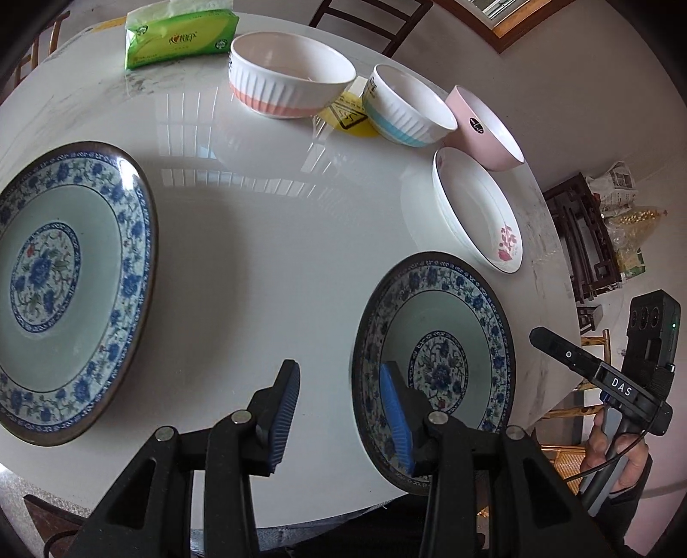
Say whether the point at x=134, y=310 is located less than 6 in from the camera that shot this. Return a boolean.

true

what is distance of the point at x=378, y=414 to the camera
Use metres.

The point at x=378, y=414 sits about 0.156 m away.

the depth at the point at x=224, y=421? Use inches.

Around 2.9 in.

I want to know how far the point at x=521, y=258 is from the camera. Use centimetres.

I'd say 27.4 cm.

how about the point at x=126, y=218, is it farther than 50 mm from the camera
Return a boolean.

true

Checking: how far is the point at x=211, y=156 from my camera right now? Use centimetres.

Approximately 16.1 cm.

